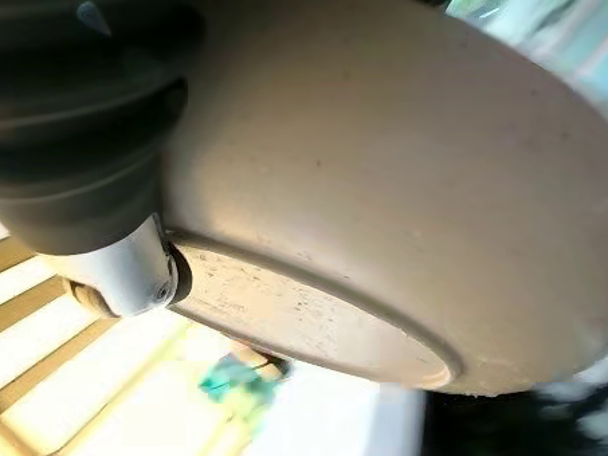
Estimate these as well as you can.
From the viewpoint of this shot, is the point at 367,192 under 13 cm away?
Yes
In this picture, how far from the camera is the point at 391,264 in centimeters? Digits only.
8.5
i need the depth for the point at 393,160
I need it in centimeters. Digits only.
7.6
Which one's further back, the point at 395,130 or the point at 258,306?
point at 258,306
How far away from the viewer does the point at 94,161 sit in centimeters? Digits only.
6.2
